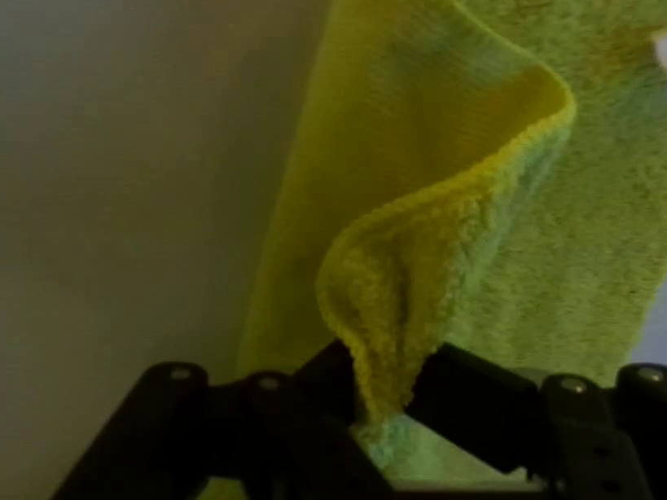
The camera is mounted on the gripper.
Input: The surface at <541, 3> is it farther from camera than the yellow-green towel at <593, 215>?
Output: Nope.
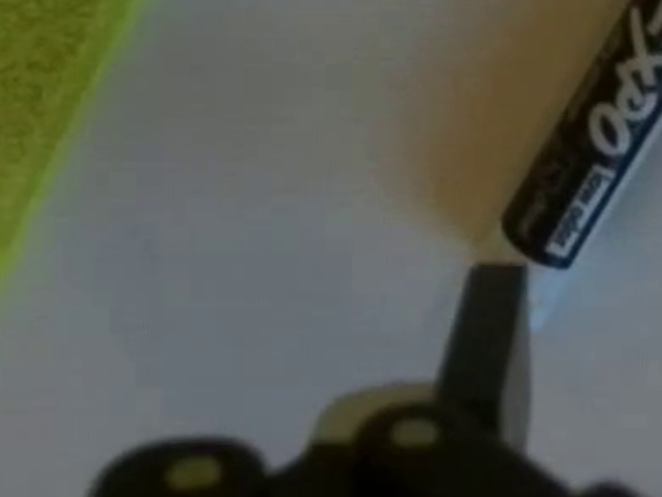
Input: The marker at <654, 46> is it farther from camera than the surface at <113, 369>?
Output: Nope.
